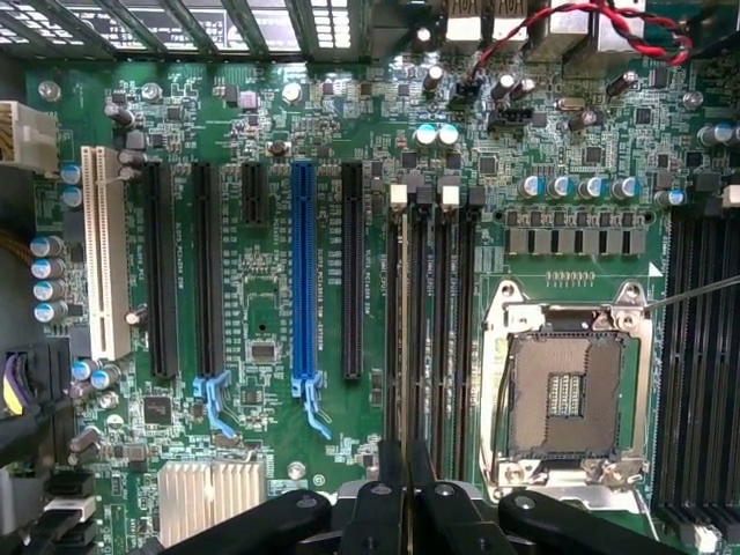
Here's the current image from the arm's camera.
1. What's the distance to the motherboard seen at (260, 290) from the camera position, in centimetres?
20.0 cm
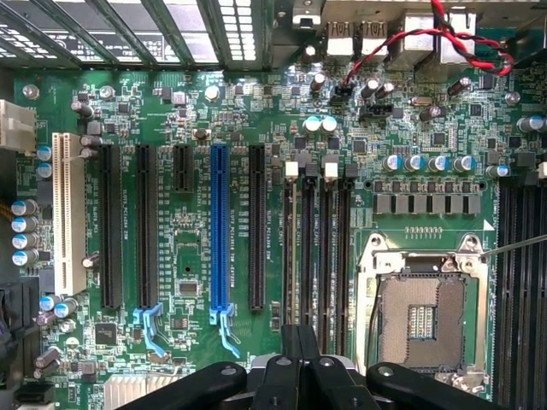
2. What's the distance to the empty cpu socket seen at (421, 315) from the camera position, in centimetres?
19.6 cm
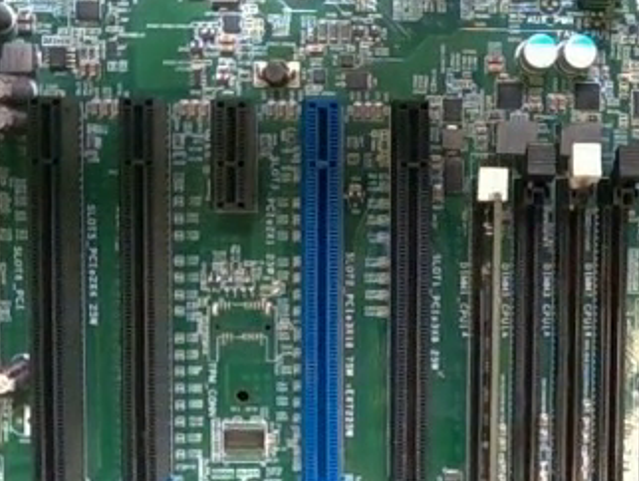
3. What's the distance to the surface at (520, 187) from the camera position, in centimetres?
18.2 cm
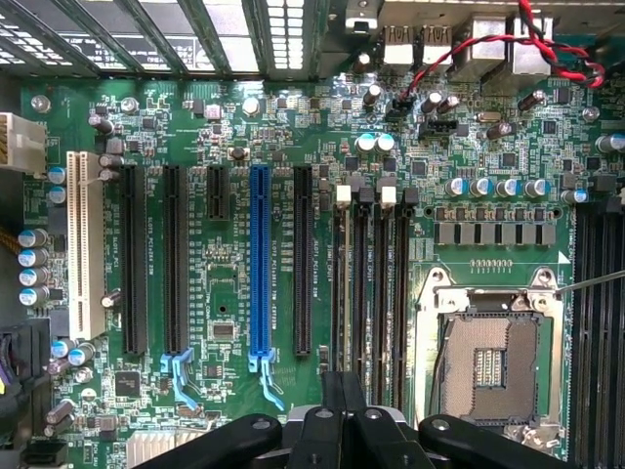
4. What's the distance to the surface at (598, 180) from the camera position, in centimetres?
19.2 cm
